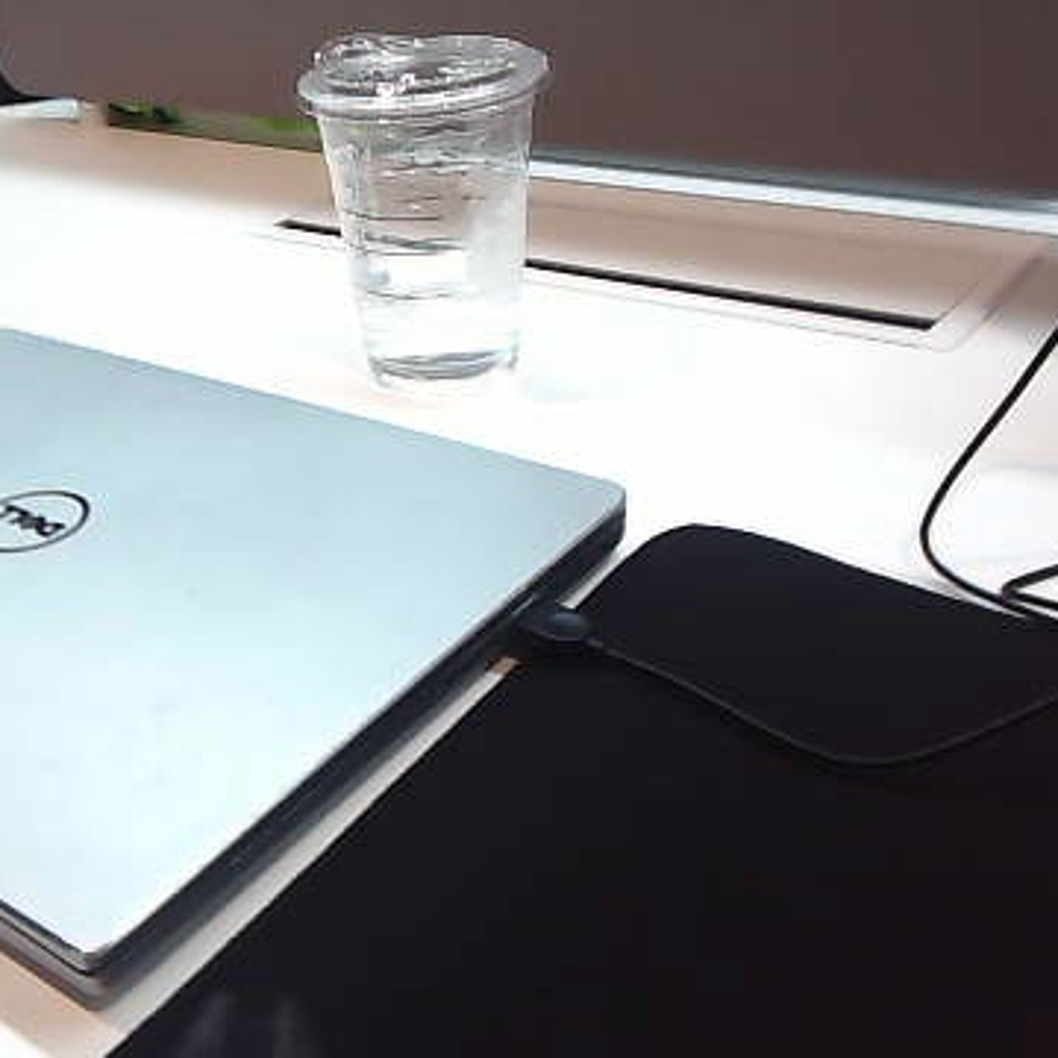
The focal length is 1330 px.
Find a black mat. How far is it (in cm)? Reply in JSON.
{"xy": [750, 927], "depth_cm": 28.0}
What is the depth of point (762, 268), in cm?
62.8
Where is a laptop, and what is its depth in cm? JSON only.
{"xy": [48, 601], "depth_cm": 39.3}
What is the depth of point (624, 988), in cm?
26.9
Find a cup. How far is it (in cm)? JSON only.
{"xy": [427, 201], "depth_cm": 49.8}
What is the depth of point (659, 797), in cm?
31.6
